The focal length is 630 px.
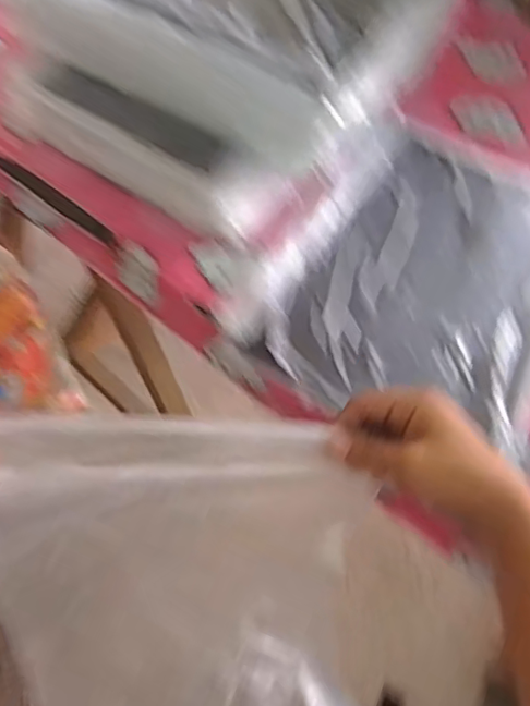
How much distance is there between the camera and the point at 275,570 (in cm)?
43.5

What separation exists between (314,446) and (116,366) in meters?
1.039

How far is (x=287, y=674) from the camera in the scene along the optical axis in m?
0.428

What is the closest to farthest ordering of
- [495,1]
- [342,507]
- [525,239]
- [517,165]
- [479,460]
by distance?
1. [479,460]
2. [342,507]
3. [525,239]
4. [517,165]
5. [495,1]

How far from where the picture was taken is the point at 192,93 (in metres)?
0.659

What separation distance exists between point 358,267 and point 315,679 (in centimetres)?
40.2

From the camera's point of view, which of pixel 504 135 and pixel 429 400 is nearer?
pixel 429 400

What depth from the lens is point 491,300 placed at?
0.656 metres

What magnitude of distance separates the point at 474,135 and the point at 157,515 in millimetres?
642

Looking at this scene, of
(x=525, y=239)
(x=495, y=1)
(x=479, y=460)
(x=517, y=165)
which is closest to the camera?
(x=479, y=460)

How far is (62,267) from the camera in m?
1.584

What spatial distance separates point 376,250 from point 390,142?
0.164 m

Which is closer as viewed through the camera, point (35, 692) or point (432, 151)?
point (35, 692)

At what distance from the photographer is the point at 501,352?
2.009 feet

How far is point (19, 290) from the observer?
3.399 ft

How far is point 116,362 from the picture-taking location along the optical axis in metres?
1.374

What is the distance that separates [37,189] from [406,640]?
114.9 centimetres

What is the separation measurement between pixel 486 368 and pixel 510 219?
220mm

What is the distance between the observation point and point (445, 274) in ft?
2.221

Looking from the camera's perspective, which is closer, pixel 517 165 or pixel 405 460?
pixel 405 460

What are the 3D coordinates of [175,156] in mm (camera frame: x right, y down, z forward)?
(-94, -203, 680)

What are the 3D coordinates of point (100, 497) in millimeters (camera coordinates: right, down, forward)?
(-115, 102, 431)

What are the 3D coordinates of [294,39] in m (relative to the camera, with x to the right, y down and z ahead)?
(0.030, -0.315, 0.675)
